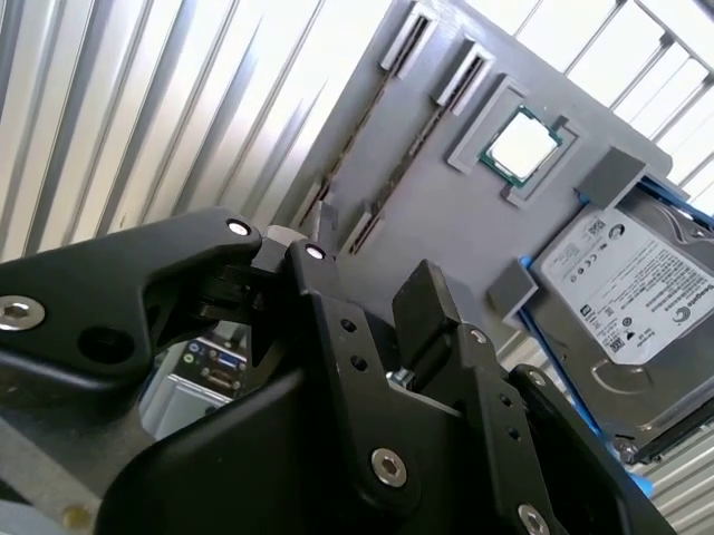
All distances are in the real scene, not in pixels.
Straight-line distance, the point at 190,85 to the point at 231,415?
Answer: 24.8 cm
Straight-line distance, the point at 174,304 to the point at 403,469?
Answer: 5.9 cm
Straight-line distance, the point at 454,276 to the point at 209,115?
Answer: 19.7 cm
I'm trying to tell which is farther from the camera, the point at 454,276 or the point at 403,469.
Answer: the point at 454,276
